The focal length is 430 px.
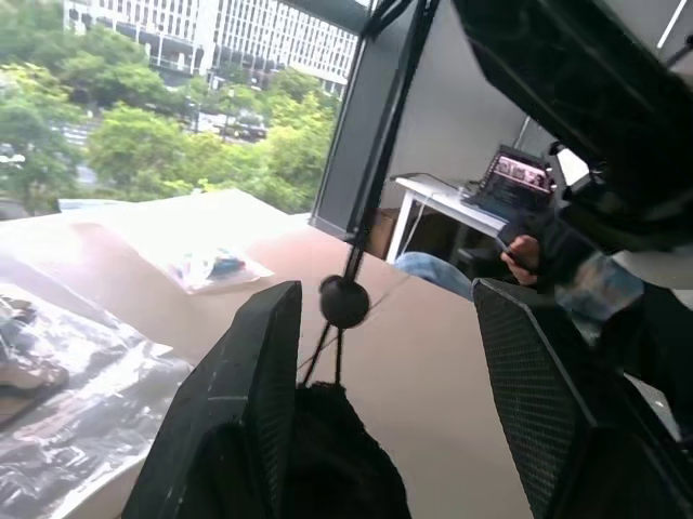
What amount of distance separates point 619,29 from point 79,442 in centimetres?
32.8

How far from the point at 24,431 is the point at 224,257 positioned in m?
0.310

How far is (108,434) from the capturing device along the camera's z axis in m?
0.279

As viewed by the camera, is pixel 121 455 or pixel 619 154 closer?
pixel 619 154

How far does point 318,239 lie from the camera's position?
732mm

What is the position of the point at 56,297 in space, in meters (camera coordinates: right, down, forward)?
(-0.248, 0.031, 0.363)

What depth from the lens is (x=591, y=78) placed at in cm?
7.8

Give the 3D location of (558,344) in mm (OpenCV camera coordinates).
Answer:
(34, 13, 68)

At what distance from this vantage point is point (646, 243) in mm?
120

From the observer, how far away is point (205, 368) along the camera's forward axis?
68 millimetres

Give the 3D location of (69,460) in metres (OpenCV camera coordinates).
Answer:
(-0.166, 0.120, 0.254)

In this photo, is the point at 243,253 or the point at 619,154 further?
the point at 243,253

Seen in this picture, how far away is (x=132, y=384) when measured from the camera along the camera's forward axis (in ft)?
1.053

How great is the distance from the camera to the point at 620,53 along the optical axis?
0.076m

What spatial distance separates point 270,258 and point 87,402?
331 millimetres

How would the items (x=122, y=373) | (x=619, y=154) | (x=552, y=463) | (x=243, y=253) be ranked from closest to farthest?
(x=552, y=463) < (x=619, y=154) < (x=122, y=373) < (x=243, y=253)

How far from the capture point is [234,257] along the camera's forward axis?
560 millimetres

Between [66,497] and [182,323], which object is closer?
[66,497]

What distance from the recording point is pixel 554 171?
0.440 ft

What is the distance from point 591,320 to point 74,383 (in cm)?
92.9

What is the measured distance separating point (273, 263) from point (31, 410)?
0.349 meters

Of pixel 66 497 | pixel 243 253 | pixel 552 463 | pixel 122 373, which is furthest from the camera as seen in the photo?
pixel 243 253

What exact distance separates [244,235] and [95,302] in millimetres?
275
